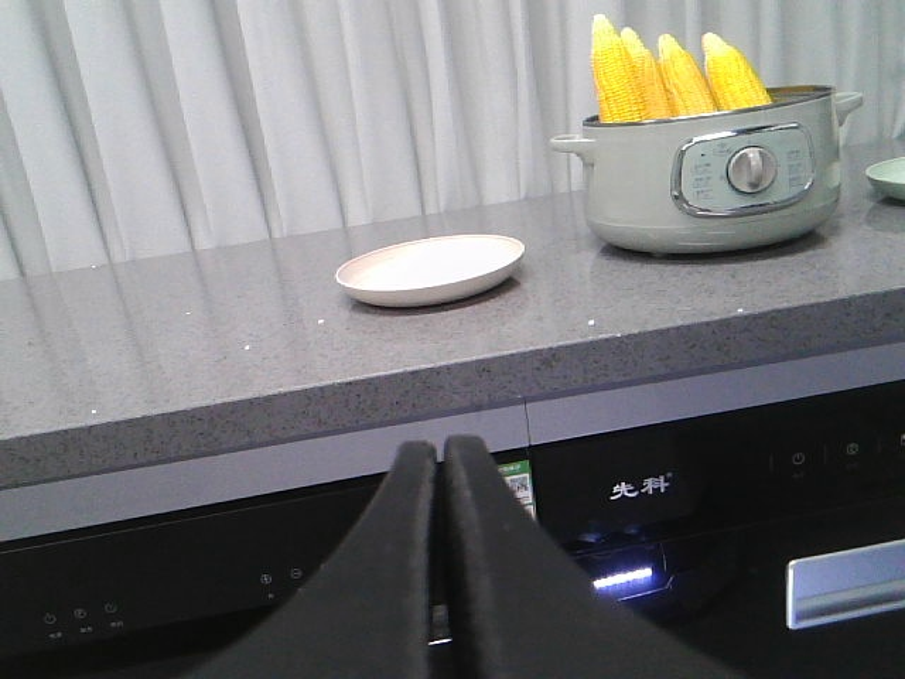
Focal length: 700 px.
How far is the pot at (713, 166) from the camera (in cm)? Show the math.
Real size ~ 12.3 cm
Endpoints: (705, 114), (726, 249)
Size in pixels = sqrt((726 - 705)**2 + (249 - 114)**2) = 137 px
Depth = focal length * real size / size in pixels = 700 * 12.3 / 137 = 62.8 cm
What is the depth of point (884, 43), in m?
1.13
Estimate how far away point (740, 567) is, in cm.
63.0
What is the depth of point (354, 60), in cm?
105.5
